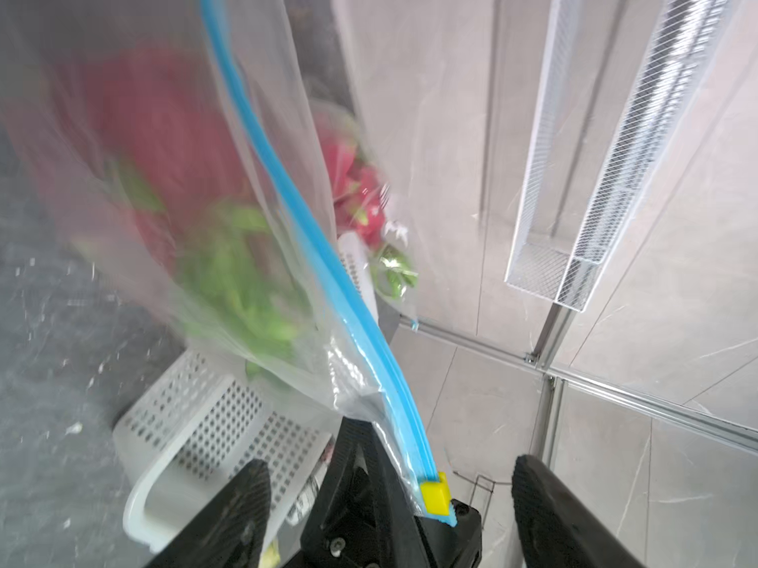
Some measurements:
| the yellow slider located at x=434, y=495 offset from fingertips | right 16 mm / down 41 mm / forward 23 mm |
